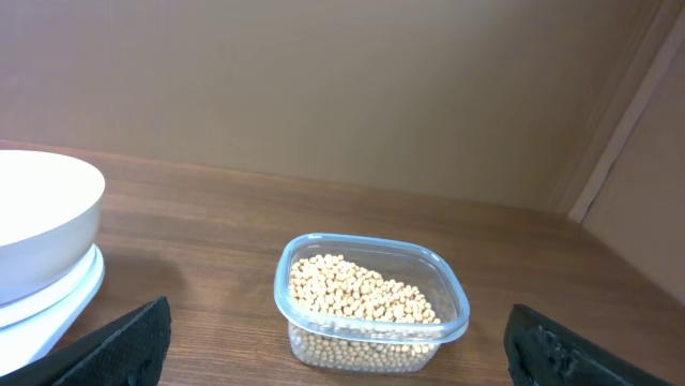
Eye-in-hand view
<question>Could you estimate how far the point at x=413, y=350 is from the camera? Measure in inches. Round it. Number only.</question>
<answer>11</answer>
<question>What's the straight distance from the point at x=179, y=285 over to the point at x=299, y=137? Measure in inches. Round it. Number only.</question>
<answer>13</answer>
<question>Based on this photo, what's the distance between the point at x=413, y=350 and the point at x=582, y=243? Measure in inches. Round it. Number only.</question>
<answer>19</answer>
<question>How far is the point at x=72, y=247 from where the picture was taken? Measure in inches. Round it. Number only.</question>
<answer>10</answer>
